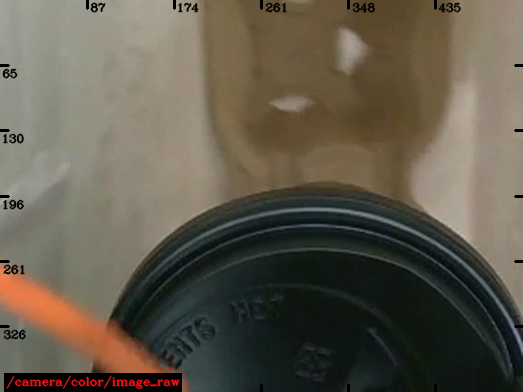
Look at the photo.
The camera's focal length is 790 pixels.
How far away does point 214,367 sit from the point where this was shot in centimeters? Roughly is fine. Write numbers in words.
Fourteen centimetres

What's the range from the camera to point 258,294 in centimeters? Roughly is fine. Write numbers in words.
Fourteen centimetres

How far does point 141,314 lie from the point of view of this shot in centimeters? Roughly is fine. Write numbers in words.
Fourteen centimetres

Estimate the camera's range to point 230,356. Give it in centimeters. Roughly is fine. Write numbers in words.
Fourteen centimetres

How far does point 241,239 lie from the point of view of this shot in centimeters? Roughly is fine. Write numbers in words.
Fourteen centimetres

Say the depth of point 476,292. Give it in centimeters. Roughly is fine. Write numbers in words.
Fourteen centimetres

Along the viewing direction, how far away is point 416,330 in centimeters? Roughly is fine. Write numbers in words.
Fourteen centimetres

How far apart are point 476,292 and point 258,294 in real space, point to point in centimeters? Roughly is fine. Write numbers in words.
Four centimetres

